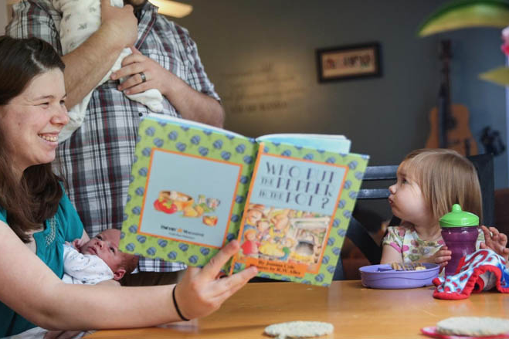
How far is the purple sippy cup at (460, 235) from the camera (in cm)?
134.5
